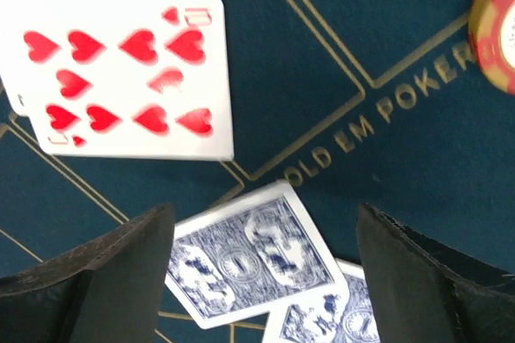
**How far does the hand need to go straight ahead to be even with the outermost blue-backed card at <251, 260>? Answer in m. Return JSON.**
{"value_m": 0.010}

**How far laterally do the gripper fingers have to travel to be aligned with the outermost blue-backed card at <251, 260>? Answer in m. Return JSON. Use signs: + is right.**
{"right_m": -0.006}

